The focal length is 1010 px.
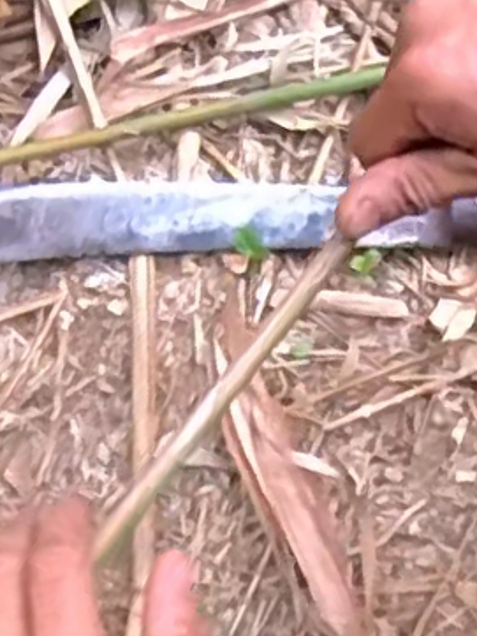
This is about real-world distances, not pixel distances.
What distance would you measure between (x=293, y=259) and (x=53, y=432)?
0.16m

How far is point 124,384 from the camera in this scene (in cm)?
57.8

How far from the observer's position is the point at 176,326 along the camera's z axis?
1.872 feet

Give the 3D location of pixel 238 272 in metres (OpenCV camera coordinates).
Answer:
(0.000, -0.026, 0.557)

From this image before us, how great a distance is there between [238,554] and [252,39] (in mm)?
292

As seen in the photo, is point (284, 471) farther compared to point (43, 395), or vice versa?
point (43, 395)

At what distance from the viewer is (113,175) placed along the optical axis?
586 mm

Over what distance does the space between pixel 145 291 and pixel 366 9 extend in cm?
21.5

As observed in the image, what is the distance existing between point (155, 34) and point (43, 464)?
25.1cm

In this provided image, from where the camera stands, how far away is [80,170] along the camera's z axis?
593 millimetres

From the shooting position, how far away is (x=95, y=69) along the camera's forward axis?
58.5 cm

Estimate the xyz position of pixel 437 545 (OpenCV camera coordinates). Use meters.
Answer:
(0.101, 0.113, 0.527)

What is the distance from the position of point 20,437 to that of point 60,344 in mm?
55

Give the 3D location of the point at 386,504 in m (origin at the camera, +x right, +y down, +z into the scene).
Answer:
(0.077, 0.095, 0.537)

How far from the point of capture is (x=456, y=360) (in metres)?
0.54

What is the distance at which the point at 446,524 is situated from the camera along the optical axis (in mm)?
529

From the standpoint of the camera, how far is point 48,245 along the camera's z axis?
1.896ft

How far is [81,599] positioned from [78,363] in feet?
0.85

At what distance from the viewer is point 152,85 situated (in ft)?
1.92

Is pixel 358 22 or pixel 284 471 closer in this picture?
pixel 284 471
